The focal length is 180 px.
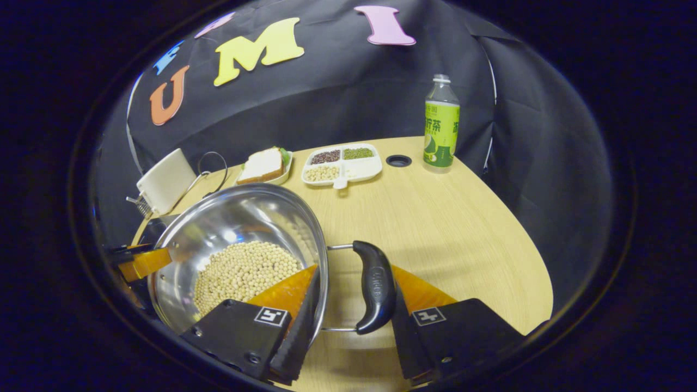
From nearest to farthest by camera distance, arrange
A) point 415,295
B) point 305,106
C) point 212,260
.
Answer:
point 415,295 → point 212,260 → point 305,106

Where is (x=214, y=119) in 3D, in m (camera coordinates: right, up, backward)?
(-0.523, 0.352, -0.456)

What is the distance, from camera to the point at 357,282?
6.77 inches

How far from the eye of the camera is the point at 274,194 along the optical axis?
0.195m

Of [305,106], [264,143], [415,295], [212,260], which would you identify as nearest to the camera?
[415,295]

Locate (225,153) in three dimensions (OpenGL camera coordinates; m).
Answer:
(-0.507, 0.215, -0.561)

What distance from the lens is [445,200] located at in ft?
0.819

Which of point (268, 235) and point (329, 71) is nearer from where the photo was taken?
point (268, 235)

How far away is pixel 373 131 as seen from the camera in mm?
588

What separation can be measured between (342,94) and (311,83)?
0.115m

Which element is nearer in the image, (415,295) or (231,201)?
(415,295)

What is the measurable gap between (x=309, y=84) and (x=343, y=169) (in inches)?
15.60

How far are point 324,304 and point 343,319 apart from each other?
0.260 feet

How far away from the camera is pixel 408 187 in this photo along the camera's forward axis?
28.9cm

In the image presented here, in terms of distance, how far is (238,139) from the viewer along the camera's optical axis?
1.758ft

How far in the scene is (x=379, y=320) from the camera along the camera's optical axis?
7.7 cm

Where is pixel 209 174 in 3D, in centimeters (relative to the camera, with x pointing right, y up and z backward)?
(-51.3, 10.5, -48.6)

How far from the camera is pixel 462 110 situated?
487mm

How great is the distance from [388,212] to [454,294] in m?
0.157

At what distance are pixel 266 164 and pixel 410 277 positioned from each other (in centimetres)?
38.6

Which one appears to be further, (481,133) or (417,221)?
(481,133)

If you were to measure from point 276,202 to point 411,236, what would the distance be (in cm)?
17.5

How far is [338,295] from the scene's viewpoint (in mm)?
161
